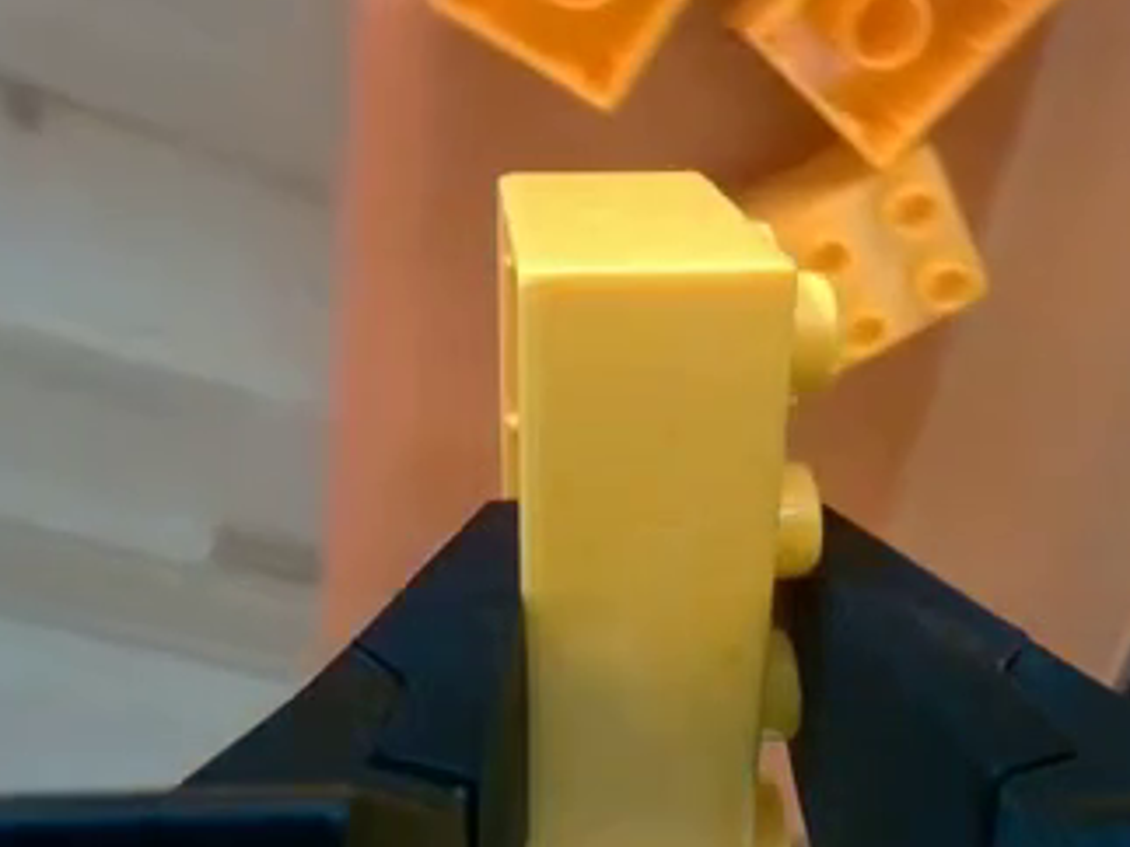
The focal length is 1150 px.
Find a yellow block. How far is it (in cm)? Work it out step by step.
Pixel: (865, 222)
Endpoints: (826, 153), (915, 331)
Size in the image = √((915 - 826)² + (331 - 153)²) = 199 px
Real size ≈ 3.5 cm
Distance from the camera = focal length × real size / size in the image = 1150 × 3.5 / 199 = 20.2 cm
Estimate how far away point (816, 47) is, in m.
0.18
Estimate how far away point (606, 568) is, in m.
0.08
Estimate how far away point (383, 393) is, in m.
0.23
